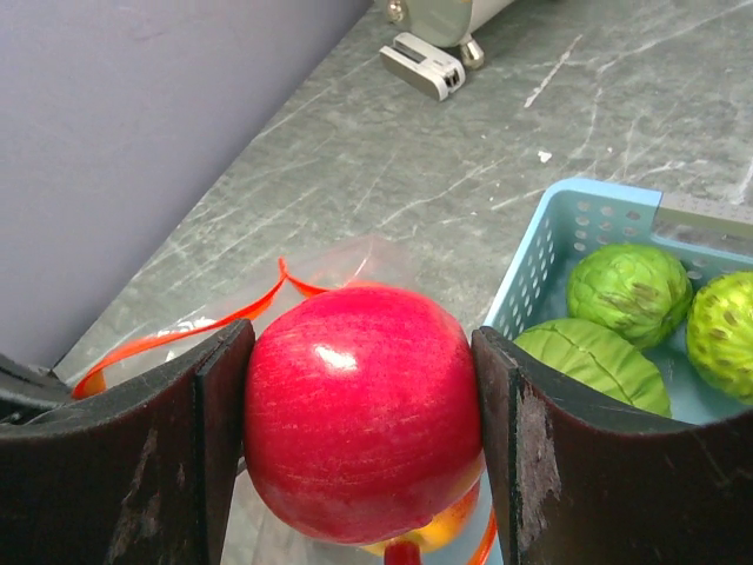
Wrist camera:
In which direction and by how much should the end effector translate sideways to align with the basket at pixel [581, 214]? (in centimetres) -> Right by 13.2 centimetres.
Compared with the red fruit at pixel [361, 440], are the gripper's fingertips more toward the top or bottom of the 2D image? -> Top.
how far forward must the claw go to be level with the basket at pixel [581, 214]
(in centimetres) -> About 14.4 centimetres.
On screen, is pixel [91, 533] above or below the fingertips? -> Below.
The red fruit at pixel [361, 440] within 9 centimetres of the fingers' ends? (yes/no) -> Yes.
